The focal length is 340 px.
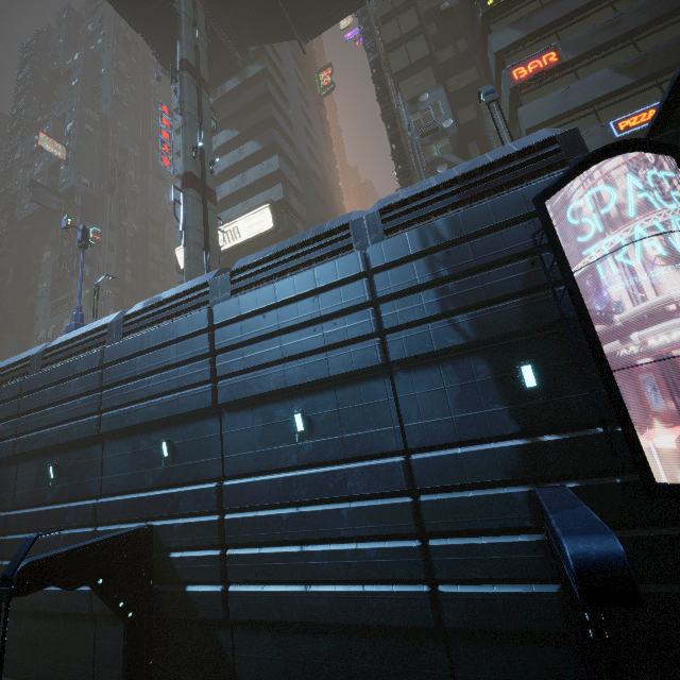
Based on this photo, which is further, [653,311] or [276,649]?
[276,649]

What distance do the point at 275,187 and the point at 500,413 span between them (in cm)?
2654

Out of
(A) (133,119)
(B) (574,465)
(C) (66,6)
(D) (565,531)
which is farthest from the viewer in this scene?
(C) (66,6)

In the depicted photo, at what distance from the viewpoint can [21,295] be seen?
1859 inches

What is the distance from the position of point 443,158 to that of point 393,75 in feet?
28.5

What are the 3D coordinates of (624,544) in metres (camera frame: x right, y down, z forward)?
(5.42, 3.90, 6.48)

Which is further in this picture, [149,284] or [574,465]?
[149,284]

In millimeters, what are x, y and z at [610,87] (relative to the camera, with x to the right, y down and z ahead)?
(13756, -12838, 17297)

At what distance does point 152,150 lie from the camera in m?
54.3

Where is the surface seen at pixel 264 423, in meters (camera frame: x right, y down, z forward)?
(-2.37, 2.60, 10.60)

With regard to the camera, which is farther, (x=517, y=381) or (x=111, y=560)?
(x=111, y=560)

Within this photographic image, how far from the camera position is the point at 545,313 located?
7828mm

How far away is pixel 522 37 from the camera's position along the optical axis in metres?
19.8

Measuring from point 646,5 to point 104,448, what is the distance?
109 feet

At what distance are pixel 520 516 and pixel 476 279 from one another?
18.0 ft

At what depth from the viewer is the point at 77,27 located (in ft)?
196

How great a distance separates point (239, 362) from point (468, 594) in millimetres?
8628

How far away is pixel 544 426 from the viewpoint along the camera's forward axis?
7.57 m

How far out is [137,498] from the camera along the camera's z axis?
38.9ft

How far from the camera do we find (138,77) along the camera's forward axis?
58.2 meters

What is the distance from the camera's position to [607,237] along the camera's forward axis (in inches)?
301

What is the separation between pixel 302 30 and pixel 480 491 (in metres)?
34.9

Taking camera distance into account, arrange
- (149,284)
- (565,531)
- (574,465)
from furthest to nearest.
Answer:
(149,284) → (574,465) → (565,531)
